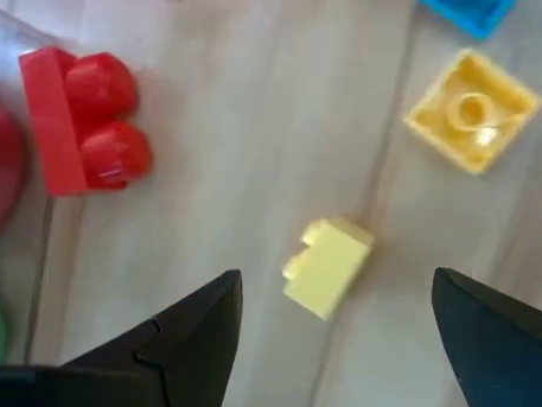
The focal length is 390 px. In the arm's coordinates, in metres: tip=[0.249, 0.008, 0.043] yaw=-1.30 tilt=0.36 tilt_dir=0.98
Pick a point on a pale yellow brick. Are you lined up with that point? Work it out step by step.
Pale yellow brick: at (327, 266)
Going straight down, the gripper lands at: (354, 262)
Error right in the image ≈ -0.009 m
Error up in the image ≈ -0.002 m
Image right, in the arm's axes = (cos(yaw), sin(yaw)) = (cos(-1.30), sin(-1.30)) = (0.267, -0.964)
Image up, in the arm's axes = (-sin(yaw), cos(yaw)) = (0.964, 0.267)
Move = error right · image right + error up · image up = -0.009 · (0.267, -0.964) + (-0.002) · (0.964, 0.267) = (-0.004, 0.008) m
New position = tip + move = (0.249, 0.008) + (-0.004, 0.008) = (0.245, 0.016) m
Distance to move = √((-0.004)² + 0.008²) = 0.009 m
Lined up (within 0.02 m)? 0.009 < 0.02, so yes
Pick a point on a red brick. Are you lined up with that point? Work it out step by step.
Red brick: at (82, 120)
Going straight down, the gripper lands at: (354, 262)
Error right in the image ≈ -0.120 m
Error up in the image ≈ 0.058 m
Image right, in the arm's axes = (cos(yaw), sin(yaw)) = (cos(-1.30), sin(-1.30)) = (0.267, -0.964)
Image up, in the arm's axes = (-sin(yaw), cos(yaw)) = (0.964, 0.267)
Move = error right · image right + error up · image up = -0.120 · (0.267, -0.964) + 0.058 · (0.964, 0.267) = (0.024, 0.131) m
New position = tip + move = (0.249, 0.008) + (0.024, 0.131) = (0.273, 0.139) m
Distance to move = √(0.024² + 0.131²) = 0.133 m
Lined up (within 0.02 m)? 0.133 ≥ 0.02, so no
